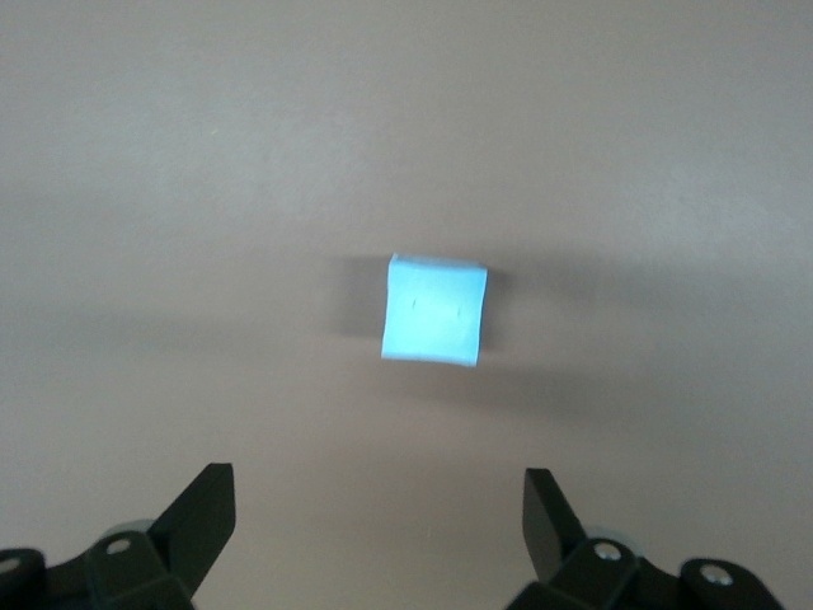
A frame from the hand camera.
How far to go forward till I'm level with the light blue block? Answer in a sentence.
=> The forward distance from the fingertips along the tool axis to the light blue block is 14.8cm.
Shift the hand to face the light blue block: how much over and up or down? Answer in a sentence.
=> The lateral and vertical move bringing the gripper in line with the light blue block is 2.5cm to the right and 4.9cm up.
